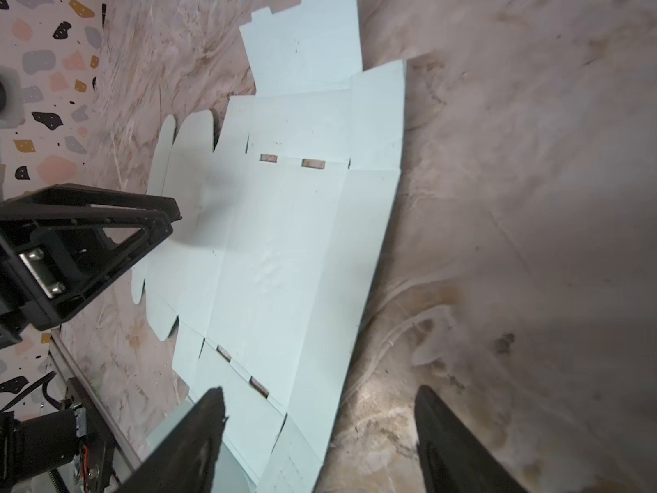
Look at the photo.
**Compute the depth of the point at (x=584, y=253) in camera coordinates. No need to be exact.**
~0.10 m.

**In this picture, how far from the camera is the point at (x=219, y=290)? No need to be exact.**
~0.23 m.

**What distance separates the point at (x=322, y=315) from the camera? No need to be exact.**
~0.16 m.

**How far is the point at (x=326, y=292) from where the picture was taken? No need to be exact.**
~0.16 m.

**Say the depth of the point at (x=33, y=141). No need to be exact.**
~0.52 m.

